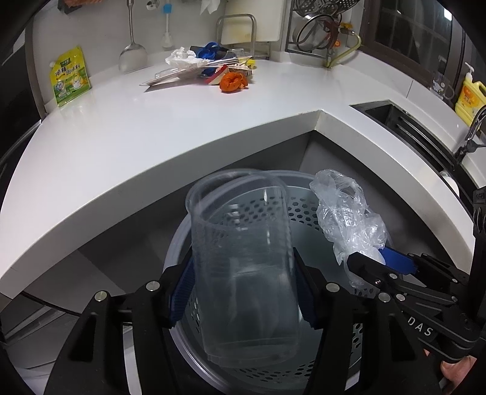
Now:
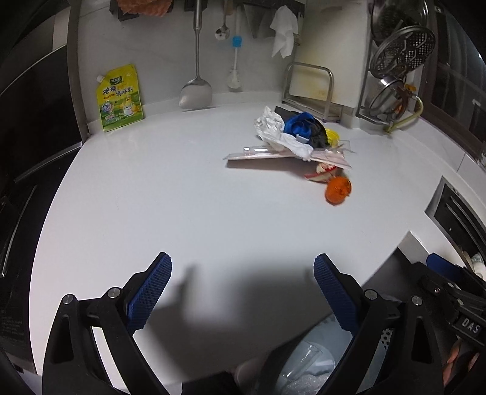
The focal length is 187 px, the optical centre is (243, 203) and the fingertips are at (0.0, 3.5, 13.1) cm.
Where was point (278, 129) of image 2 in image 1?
[185, 56]
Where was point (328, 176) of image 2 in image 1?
[223, 75]
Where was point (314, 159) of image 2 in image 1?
[210, 66]
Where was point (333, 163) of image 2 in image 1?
[227, 66]
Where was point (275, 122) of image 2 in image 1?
[184, 53]
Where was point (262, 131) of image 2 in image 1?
[169, 59]
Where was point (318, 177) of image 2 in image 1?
[216, 79]
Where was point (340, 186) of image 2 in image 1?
[231, 77]
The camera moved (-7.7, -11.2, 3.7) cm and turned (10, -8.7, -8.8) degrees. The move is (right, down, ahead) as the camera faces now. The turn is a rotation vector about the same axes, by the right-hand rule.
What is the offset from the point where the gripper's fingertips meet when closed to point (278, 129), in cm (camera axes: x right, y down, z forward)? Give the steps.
Match in image 1: (185, 56)
Lens distortion: too large to triangulate
Depth by eye ~ 24.7 cm
Right of the camera ~ 5.0 cm
Down from the camera ~ -10.5 cm
Offset = (right, down, depth) - fingertips = (5.0, -10.5, 24.7) - (0.0, 3.5, 13.1) = (5.0, -14.0, 11.6) cm
If I closed now, would that point be between the fingertips? no
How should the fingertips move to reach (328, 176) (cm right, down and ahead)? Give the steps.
Match in image 1: (223, 75)
Lens distortion: too large to triangulate
Depth by eye ~ 22.5 cm
Right of the camera ~ 11.2 cm
Down from the camera ~ -3.6 cm
Offset = (right, down, depth) - fingertips = (11.2, -3.6, 22.5) - (0.0, 3.5, 13.1) = (11.2, -7.1, 9.4) cm
If I closed now, would that point be between the fingertips? no
